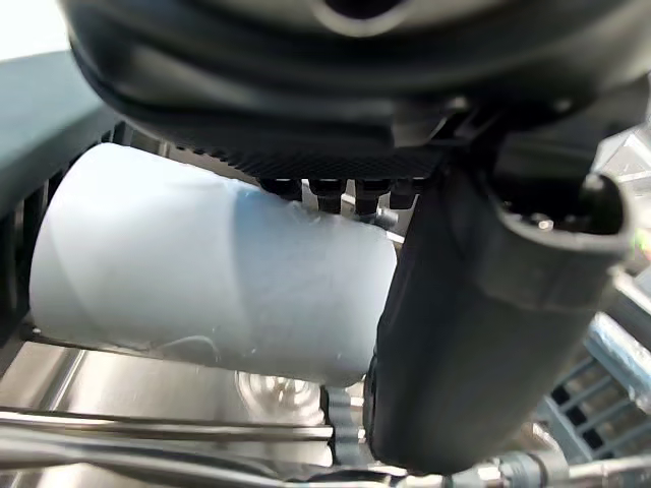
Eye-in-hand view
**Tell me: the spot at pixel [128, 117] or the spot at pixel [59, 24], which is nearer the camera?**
the spot at pixel [128, 117]

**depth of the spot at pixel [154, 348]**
around 86 millimetres

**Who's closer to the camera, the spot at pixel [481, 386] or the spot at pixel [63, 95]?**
the spot at pixel [481, 386]

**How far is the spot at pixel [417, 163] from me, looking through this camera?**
around 61 millimetres

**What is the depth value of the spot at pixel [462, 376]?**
around 61 millimetres

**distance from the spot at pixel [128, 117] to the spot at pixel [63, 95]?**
around 106 millimetres

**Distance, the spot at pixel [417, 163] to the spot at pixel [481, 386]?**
around 47 millimetres

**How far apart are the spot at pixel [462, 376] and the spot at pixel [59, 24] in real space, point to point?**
around 332 millimetres

